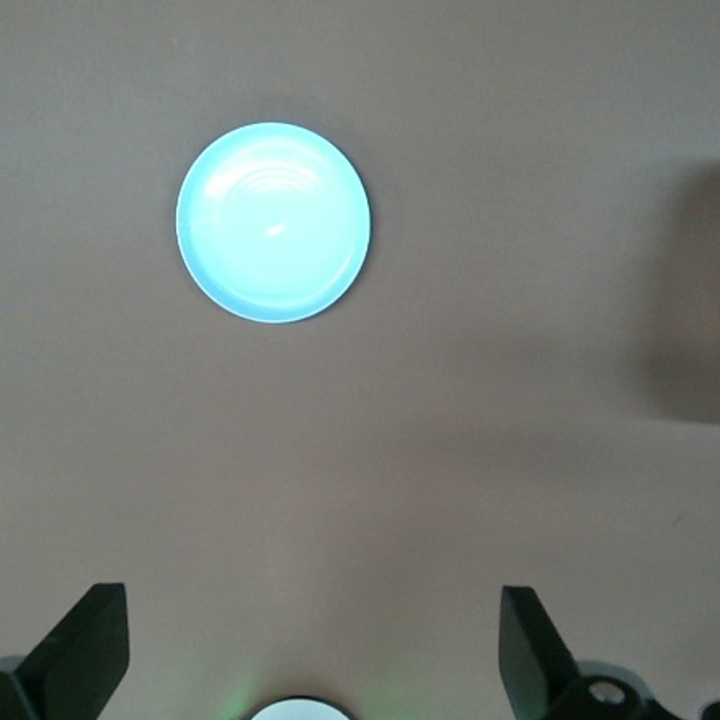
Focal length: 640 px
How broad is the light blue plate? Use a full sentence. -> In reality, the light blue plate is 18.5 centimetres wide.
